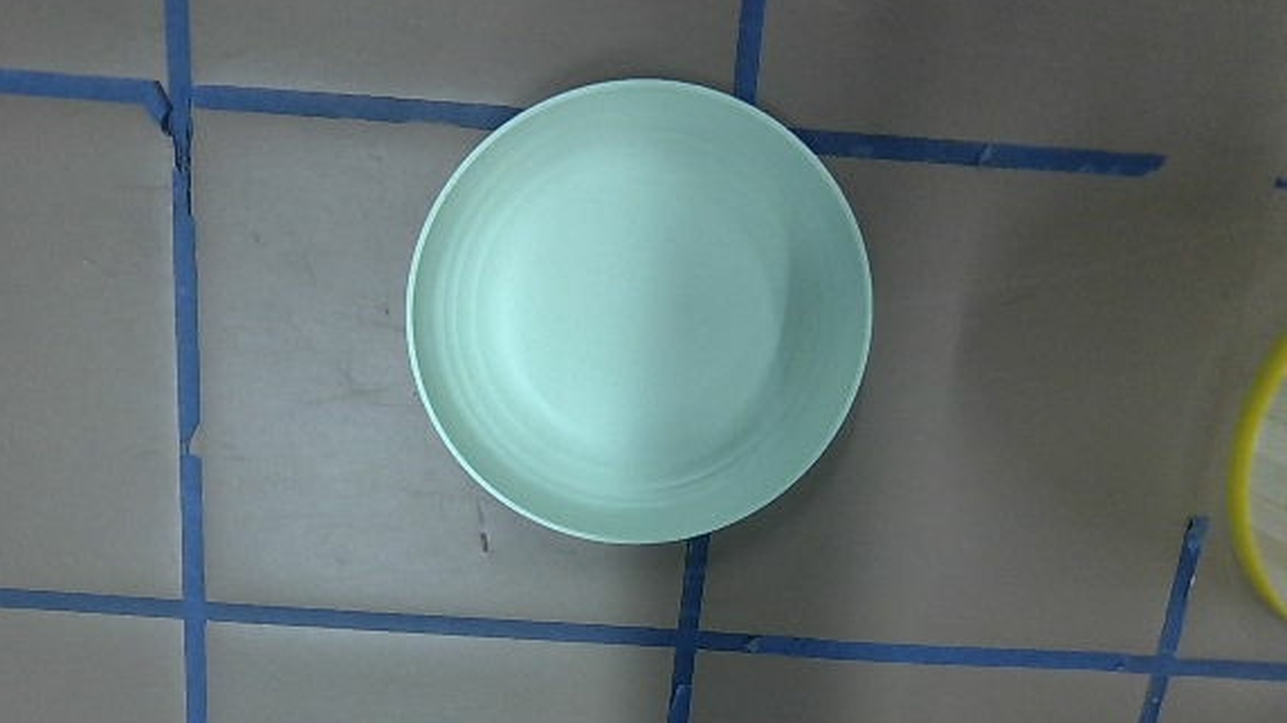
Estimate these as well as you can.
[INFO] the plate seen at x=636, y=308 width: 19.9 centimetres.
